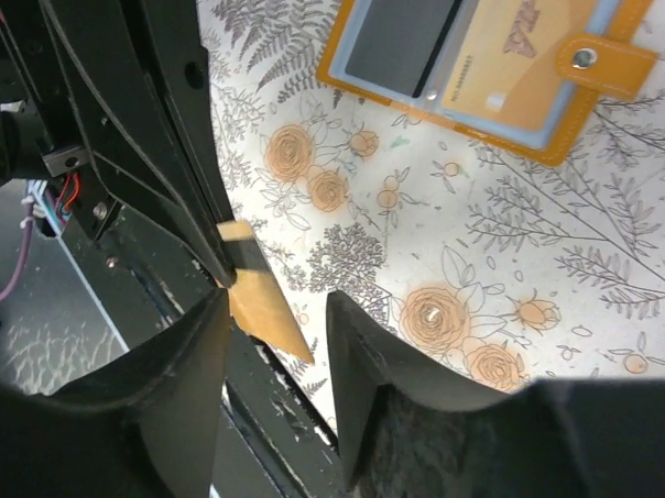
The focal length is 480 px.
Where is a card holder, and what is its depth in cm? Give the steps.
Pixel: (487, 50)
Endpoints: (318, 68), (652, 68)
Apparent span = 652 - 318 = 334 px
True span ≈ 17.7 cm
Depth = focal length · true span / apparent span = 480 · 17.7 / 334 = 25.4 cm
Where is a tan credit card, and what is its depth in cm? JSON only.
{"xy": [536, 2], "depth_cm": 23.4}
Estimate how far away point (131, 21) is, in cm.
15.7
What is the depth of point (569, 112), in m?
0.233
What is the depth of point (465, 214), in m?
0.270
